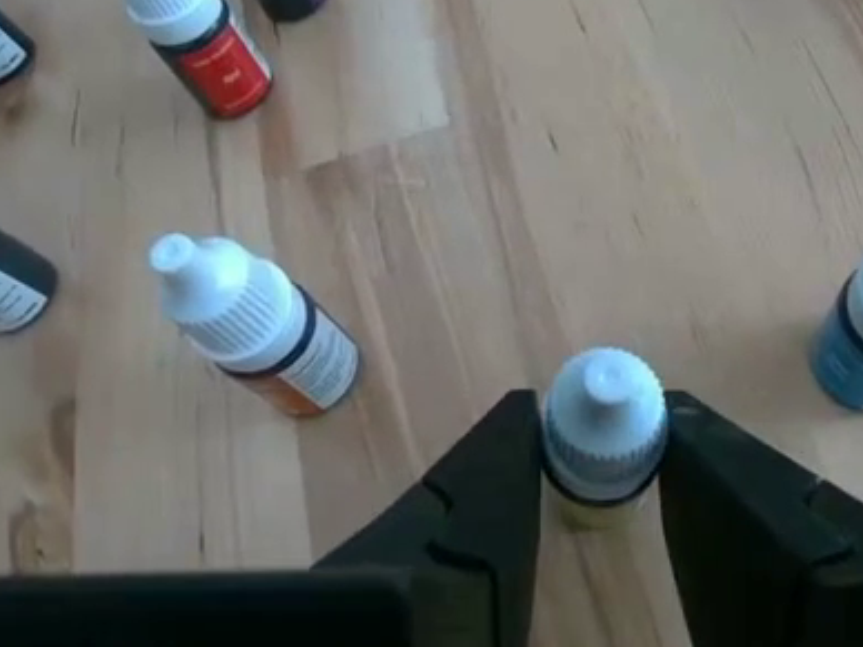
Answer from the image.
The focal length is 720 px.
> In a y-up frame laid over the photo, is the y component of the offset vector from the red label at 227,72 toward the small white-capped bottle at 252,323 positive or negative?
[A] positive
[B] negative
B
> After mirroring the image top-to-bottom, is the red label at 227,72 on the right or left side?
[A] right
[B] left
B
